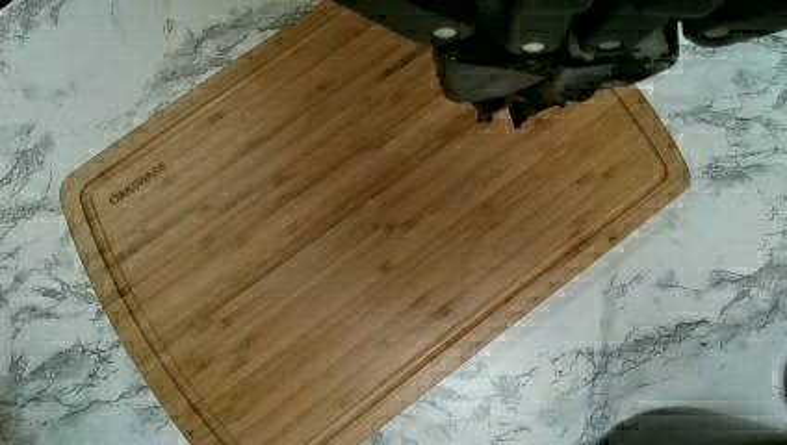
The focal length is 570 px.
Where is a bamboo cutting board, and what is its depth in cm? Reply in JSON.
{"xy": [372, 251], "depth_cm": 42.3}
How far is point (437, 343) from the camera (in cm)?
40.9
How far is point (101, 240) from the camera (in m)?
0.44
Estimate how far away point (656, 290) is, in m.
0.42
